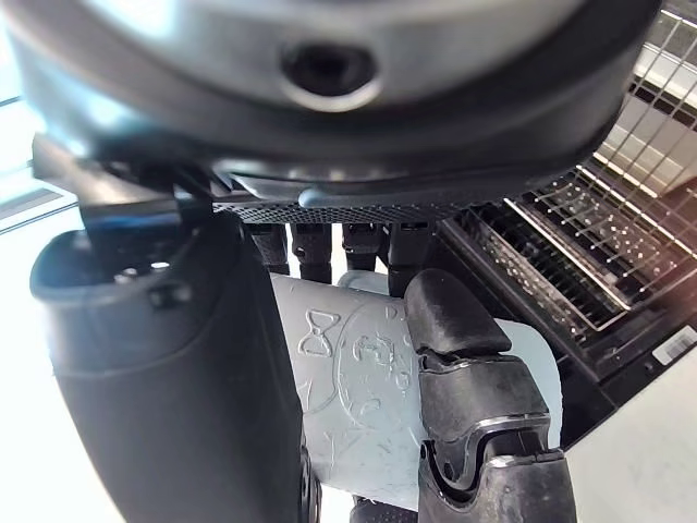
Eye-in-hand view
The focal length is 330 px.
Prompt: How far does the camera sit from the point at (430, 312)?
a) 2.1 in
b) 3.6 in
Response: b

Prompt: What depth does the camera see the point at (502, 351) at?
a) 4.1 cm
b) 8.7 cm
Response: b

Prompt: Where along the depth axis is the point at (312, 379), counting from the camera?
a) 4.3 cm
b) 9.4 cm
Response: b

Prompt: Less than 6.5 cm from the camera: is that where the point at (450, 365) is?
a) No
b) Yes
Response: a

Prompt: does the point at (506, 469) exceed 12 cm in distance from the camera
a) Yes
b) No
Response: b

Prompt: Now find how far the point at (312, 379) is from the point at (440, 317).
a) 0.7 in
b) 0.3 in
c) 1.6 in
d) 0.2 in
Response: c

